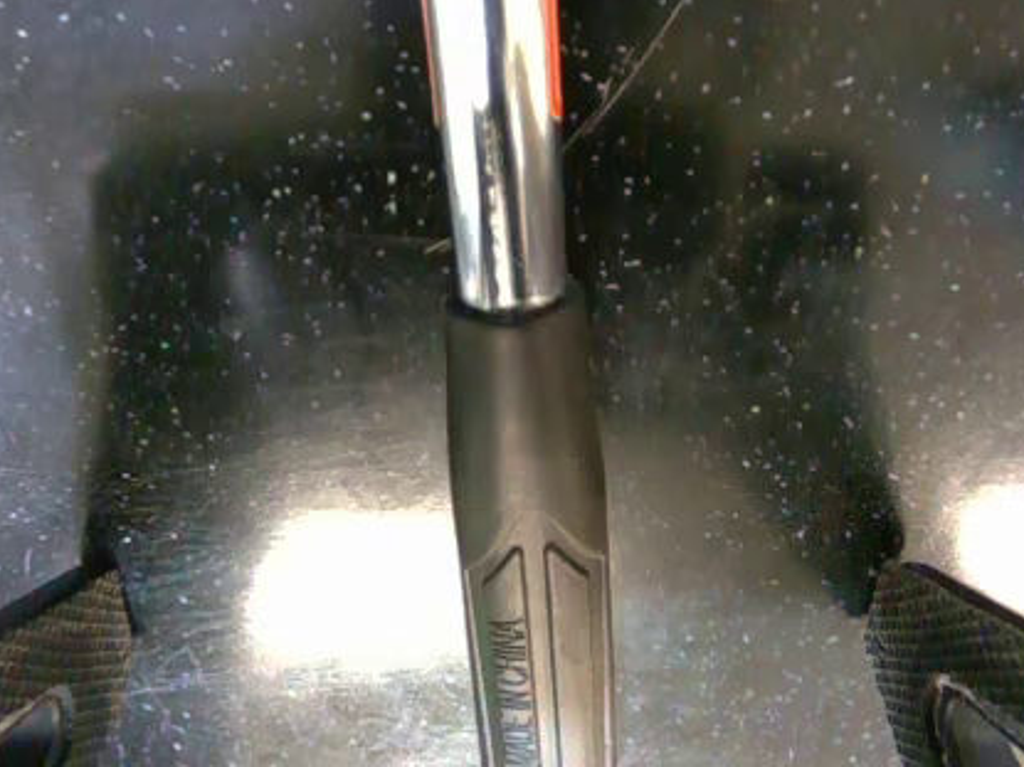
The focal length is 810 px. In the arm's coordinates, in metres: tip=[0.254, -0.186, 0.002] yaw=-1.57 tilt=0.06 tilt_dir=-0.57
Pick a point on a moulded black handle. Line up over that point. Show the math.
Moulded black handle: pixel (529, 524)
Going straight down, the gripper lands at: (503, 578)
Error right in the image ~ 0.002 m
Error up in the image ~ 0.019 m
Image right, in the arm's axes = (cos(yaw), sin(yaw)) = (cos(-1.57), sin(-1.57)) = (0.001, -1.000)
Image up, in the arm's axes = (-sin(yaw), cos(yaw)) = (1.000, 0.001)
Move = error right * image right + error up * image up = 0.002 * (0.001, -1.000) + 0.019 * (1.000, 0.001) = (0.019, -0.002) m
Target = tip + move = (0.254, -0.186) + (0.019, -0.002) = (0.273, -0.188) m
Distance to move = sqrt(0.019**2 + (-0.002)**2) = 0.019 m
Already lined up (within 0.02 m)? 0.019 < 0.02, so yes
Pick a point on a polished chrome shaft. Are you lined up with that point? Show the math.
Polished chrome shaft: pixel (494, 104)
Going straight down, the gripper lands at: (503, 578)
Error right in the image ~ -0.002 m
Error up in the image ~ 0.058 m
Image right, in the arm's axes = (cos(yaw), sin(yaw)) = (cos(-1.57), sin(-1.57)) = (0.001, -1.000)
Image up, in the arm's axes = (-sin(yaw), cos(yaw)) = (1.000, 0.001)
Move = error right * image right + error up * image up = -0.002 * (0.001, -1.000) + 0.058 * (1.000, 0.001) = (0.058, 0.002) m
Target = tip + move = (0.254, -0.186) + (0.058, 0.002) = (0.312, -0.184) m
Distance to move = sqrt(0.058**2 + 0.002**2) = 0.058 m
Lined up (within 0.02 m)? 0.058 >= 0.02, so no
